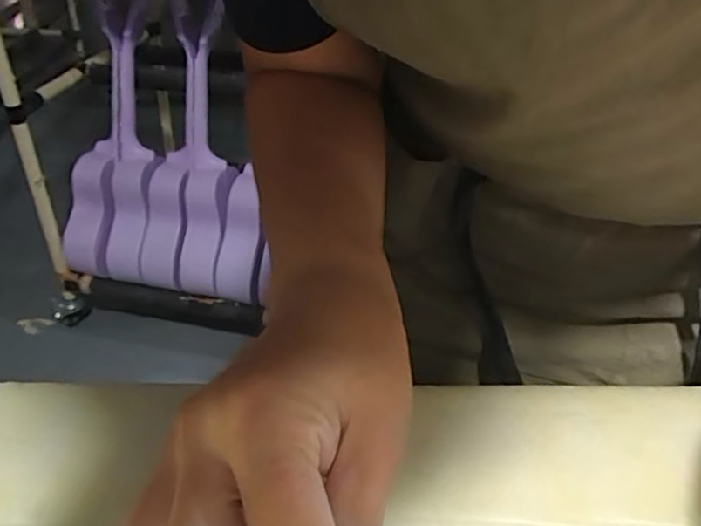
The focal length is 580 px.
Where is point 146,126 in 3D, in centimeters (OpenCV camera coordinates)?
(-53.3, -35.8, 148.4)

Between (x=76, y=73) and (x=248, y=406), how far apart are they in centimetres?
114.7

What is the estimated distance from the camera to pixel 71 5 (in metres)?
2.13

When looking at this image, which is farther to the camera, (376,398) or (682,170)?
(682,170)

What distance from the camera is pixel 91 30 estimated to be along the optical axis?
6.666ft

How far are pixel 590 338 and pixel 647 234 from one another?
0.334ft

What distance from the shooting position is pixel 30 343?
5.111 ft

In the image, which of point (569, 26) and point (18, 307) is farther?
point (18, 307)

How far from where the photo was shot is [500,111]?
9.06 inches

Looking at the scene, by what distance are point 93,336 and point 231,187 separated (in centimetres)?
50.2

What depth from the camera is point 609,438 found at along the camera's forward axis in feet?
0.84

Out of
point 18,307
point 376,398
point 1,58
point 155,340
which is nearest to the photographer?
point 376,398

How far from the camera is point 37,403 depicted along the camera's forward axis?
0.25 m

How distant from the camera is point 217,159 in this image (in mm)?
1131

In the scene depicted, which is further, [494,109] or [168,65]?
[168,65]

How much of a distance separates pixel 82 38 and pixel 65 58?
99 millimetres

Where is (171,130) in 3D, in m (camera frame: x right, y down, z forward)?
(-0.483, -0.356, 1.530)

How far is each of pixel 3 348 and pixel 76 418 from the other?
1516 mm

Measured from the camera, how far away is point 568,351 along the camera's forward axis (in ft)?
1.44

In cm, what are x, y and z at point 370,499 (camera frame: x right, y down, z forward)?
(0.5, 6.5, 16.4)

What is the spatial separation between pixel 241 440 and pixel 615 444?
7.02 inches

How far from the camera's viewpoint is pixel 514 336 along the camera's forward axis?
432mm

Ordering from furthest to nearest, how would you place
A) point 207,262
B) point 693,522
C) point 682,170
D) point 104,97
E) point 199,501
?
point 104,97 > point 207,262 > point 682,170 > point 693,522 > point 199,501
